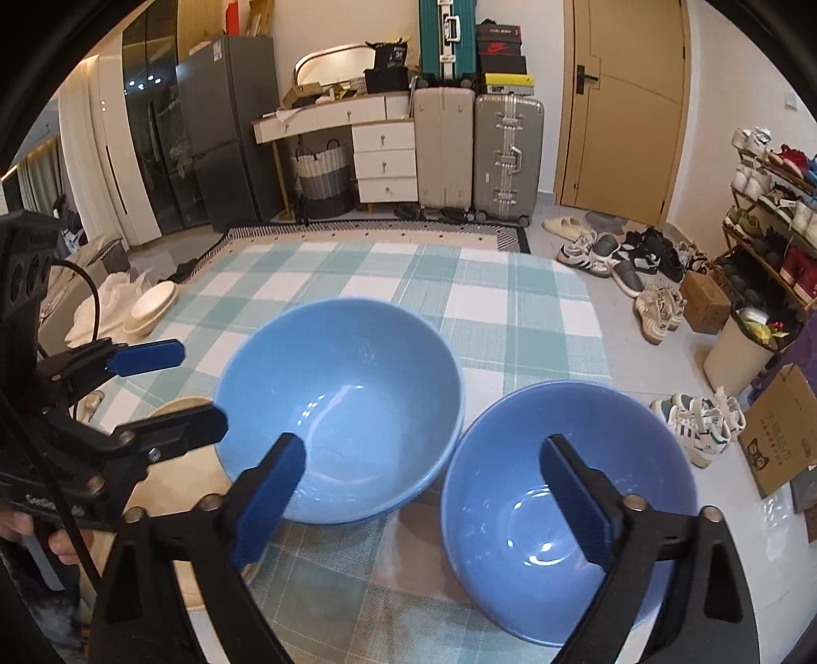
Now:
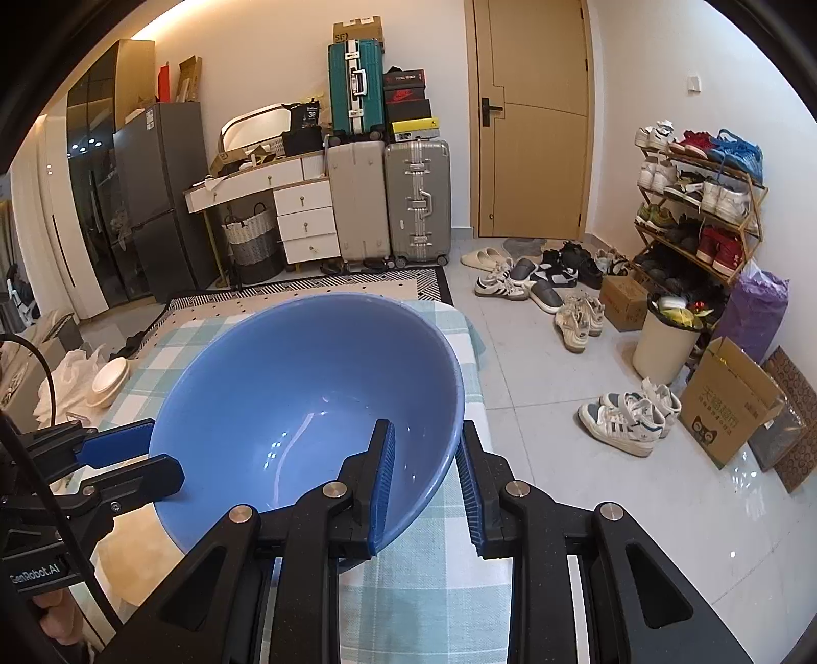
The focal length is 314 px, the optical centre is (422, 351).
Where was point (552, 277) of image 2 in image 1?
[634, 260]
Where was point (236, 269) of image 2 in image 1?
[303, 203]
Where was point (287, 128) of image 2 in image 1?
[371, 66]
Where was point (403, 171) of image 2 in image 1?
[494, 123]
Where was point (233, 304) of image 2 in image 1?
[297, 237]
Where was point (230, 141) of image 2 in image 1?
[305, 76]
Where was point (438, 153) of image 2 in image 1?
[533, 111]
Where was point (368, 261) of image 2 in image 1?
[447, 210]
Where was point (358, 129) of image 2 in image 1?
[449, 75]
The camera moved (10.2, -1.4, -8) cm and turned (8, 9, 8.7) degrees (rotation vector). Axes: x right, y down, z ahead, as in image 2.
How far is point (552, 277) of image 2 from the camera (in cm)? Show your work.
Same point in image 1: (634, 260)
Lens distortion: too large to triangulate
Estimated depth ≈ 171.9 cm
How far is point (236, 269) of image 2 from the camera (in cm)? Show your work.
Same point in image 1: (303, 203)
Lens distortion: too large to triangulate
Estimated depth ≈ 201.3 cm
